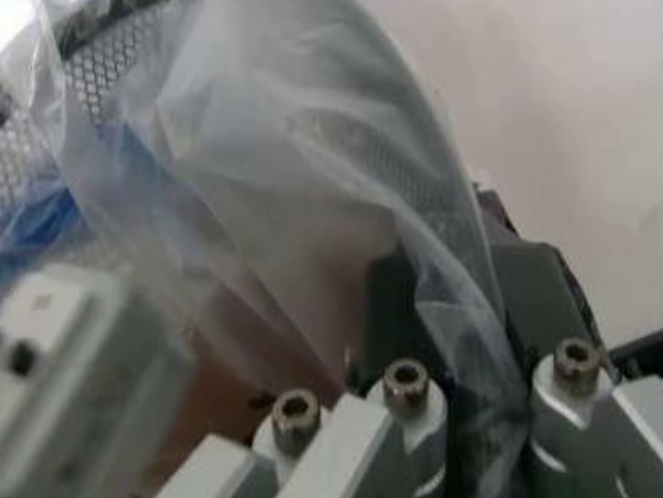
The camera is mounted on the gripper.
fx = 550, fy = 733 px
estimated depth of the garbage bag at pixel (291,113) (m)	0.123
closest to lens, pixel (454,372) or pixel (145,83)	pixel (454,372)
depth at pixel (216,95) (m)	0.131
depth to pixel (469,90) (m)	0.443
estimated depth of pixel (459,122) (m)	0.452
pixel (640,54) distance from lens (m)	0.437
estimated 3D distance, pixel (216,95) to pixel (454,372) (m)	0.074
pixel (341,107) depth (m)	0.121
